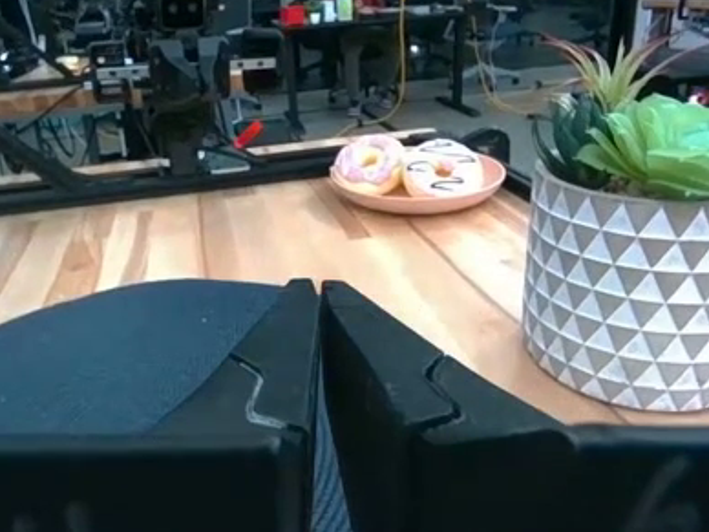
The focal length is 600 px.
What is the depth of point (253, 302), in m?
0.48
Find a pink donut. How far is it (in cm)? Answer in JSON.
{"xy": [370, 159], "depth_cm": 68.1}
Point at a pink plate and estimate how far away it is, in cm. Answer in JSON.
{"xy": [397, 203], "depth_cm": 61.8}
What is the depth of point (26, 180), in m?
0.79
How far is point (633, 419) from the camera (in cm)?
32.8
